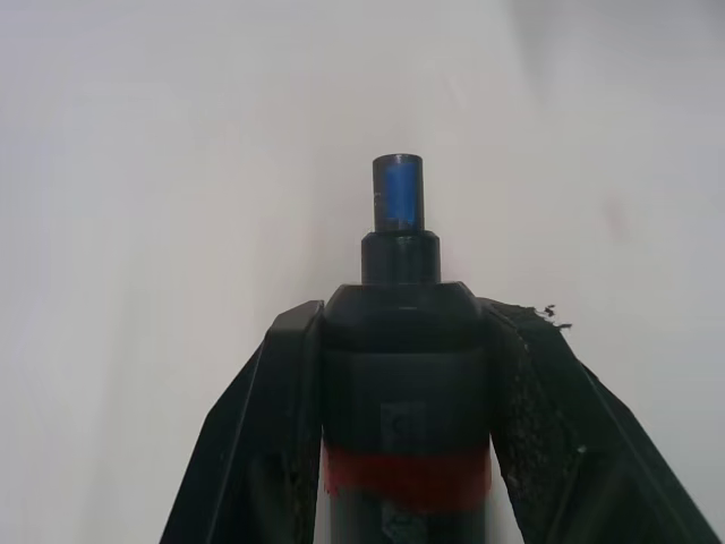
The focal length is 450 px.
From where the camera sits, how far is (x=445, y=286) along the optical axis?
0.085 meters

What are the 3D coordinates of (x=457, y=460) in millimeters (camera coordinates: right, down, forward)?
(17, 33, 79)

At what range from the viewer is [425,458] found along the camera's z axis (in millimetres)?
77

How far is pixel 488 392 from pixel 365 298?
29 mm

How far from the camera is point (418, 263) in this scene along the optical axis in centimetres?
8.3

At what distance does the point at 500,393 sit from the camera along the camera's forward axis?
0.263ft

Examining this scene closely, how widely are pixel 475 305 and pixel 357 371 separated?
0.025 m

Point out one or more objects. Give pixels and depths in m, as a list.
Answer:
- slim black red-banded electric screwdriver [402, 374]: 0.077 m

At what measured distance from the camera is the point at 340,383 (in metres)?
0.083

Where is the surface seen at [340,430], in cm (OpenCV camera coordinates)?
(-0.4, 2.9, 8.3)

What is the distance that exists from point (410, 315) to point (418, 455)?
24 mm

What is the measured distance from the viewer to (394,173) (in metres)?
0.082

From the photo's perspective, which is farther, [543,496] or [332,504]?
[332,504]

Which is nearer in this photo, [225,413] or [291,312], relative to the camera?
[225,413]

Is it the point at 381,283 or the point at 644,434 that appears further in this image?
the point at 381,283

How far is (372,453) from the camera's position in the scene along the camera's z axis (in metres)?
0.079

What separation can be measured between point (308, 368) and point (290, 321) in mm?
13

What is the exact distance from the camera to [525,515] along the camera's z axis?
69 millimetres
